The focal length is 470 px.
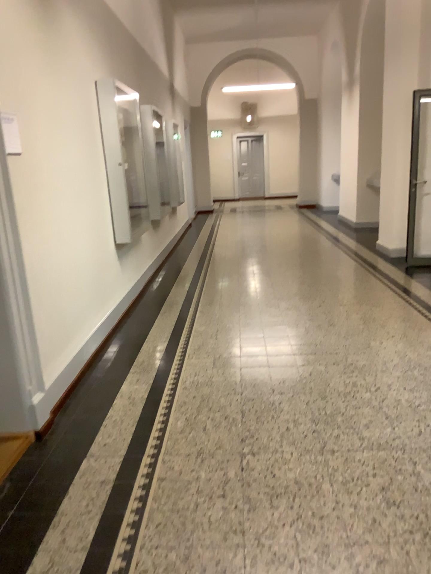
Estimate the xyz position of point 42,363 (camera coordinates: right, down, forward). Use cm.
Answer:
(-102, 46, 279)

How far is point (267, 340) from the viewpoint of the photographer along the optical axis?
387 cm

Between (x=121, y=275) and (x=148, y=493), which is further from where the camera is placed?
(x=121, y=275)

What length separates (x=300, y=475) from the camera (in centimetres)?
220

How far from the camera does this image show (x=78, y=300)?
353 centimetres

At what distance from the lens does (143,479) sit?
223cm

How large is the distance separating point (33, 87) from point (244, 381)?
2272 mm

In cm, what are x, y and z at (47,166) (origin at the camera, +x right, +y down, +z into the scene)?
(-107, -76, 300)

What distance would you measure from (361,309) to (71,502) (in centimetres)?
320

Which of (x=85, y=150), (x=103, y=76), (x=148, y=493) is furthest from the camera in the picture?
(x=103, y=76)

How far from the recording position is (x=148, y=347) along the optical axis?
12.7 feet

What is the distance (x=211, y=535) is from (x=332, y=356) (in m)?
1.88

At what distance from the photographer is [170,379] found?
3281mm

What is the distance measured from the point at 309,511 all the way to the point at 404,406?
106 centimetres

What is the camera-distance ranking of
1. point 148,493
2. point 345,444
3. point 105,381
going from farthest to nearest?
1. point 105,381
2. point 345,444
3. point 148,493

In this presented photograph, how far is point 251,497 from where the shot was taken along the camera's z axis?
6.82 feet

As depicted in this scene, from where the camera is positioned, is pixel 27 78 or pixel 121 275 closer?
pixel 27 78

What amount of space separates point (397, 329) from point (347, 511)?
225 cm

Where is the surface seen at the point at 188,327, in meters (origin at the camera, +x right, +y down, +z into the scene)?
(-0.25, 0.38, 4.31)

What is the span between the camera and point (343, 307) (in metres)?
4.58

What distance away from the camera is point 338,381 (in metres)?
3.09

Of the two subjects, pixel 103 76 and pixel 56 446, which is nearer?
pixel 56 446

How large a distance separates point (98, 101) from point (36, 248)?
1.92m
